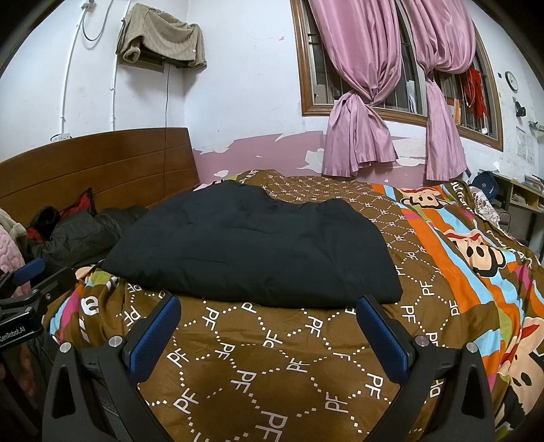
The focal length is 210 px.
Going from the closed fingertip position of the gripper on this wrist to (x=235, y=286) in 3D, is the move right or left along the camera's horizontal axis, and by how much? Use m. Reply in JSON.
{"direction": "left", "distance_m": 0.051}

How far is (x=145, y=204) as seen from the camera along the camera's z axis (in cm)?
103.8

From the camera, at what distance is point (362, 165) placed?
1.19m

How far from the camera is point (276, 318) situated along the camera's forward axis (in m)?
0.31

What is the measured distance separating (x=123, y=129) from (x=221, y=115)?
740mm

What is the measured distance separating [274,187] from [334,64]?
36.98 inches

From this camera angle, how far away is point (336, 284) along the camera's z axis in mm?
284

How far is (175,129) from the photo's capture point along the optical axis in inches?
48.69

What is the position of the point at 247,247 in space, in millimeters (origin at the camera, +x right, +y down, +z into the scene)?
(-32, 16, 304)

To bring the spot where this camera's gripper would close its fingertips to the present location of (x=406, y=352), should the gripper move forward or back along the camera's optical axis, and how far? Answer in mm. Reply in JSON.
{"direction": "back", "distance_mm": 70}

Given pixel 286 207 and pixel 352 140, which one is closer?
pixel 286 207

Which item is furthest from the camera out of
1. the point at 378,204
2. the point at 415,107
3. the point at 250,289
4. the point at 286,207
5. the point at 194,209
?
the point at 415,107

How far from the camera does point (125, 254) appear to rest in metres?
0.32

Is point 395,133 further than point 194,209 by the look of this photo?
Yes

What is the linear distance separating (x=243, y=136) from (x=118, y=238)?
115.9 centimetres

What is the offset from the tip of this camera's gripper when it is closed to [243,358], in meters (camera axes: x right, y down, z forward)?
(-0.036, 0.123, 0.110)

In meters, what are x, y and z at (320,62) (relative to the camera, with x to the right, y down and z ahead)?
(0.359, -1.233, 1.065)

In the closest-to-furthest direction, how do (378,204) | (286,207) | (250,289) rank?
(250,289), (286,207), (378,204)

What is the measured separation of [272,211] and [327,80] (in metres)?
1.33

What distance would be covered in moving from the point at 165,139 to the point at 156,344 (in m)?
1.43

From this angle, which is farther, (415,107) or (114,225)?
(415,107)

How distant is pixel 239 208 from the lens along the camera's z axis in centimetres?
38.0

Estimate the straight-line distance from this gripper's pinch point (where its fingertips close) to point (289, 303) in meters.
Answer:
0.19

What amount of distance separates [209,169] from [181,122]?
473 mm

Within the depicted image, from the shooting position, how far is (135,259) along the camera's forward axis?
0.31m

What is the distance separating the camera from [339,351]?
0.27 meters

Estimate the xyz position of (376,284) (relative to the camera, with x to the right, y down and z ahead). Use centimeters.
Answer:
(16.6, 7.4, 28.7)
